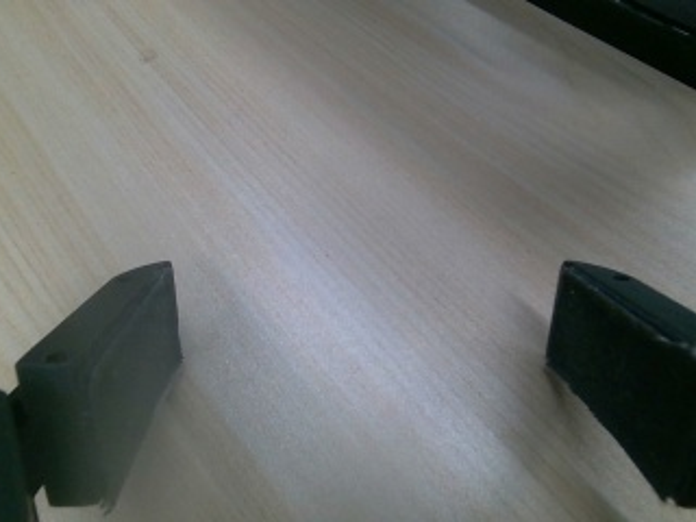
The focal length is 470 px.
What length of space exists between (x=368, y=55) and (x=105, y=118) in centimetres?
8.2

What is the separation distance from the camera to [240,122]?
0.134m

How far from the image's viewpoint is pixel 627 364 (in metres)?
0.074

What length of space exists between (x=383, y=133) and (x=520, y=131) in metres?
0.039

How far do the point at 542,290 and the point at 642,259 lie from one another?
27mm

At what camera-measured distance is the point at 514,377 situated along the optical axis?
10.2 cm

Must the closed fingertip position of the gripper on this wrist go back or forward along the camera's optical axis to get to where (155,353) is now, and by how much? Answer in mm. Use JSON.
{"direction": "back", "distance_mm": 39}

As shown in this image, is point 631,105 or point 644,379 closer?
point 644,379

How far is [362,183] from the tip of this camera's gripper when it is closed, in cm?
2.9

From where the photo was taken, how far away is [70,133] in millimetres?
130

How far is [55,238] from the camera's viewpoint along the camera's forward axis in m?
0.114

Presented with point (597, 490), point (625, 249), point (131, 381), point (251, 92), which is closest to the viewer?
point (131, 381)

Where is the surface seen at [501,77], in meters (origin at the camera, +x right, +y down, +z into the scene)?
(0.046, -0.056, 0.146)

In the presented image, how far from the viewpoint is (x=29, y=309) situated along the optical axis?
0.342 feet

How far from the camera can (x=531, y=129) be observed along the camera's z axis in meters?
0.136

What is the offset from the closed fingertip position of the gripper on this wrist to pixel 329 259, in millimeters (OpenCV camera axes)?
(-7, -7, 1)

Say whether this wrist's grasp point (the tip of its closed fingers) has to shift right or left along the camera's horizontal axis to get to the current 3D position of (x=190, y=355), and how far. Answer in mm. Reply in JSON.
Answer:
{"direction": "left", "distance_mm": 37}

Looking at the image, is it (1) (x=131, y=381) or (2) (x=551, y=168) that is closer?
(1) (x=131, y=381)

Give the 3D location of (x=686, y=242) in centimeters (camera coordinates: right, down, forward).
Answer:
(8.2, -0.4, 11.9)

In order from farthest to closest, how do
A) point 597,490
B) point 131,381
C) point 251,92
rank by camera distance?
point 251,92, point 597,490, point 131,381

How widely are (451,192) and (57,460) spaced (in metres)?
0.102

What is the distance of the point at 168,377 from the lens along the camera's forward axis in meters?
0.089

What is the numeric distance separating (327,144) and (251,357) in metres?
0.063

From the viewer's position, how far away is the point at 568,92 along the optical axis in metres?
0.143

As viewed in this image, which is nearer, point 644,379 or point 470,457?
point 644,379

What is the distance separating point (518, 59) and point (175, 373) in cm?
13.5

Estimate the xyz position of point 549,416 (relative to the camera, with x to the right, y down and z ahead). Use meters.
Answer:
(0.041, 0.032, 0.098)
